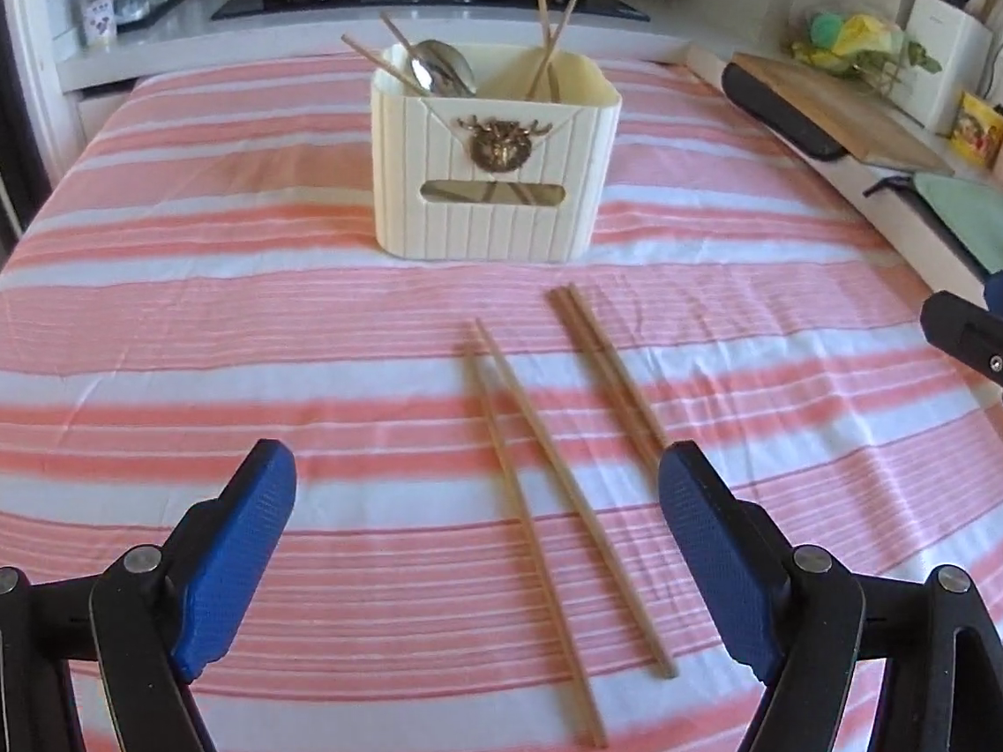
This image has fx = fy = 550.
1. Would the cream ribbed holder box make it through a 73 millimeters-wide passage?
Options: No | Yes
No
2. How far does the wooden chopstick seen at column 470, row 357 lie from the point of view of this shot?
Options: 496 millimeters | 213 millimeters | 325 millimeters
325 millimeters
